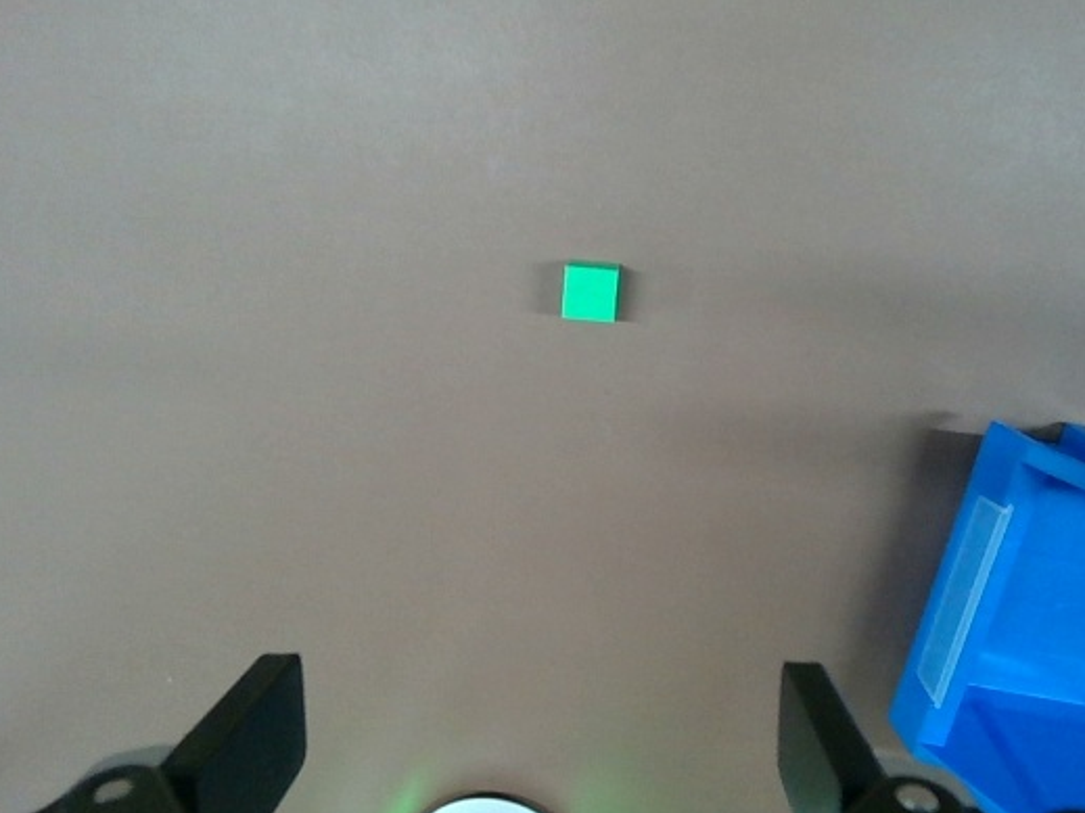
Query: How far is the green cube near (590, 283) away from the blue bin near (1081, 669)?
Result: 0.483 m
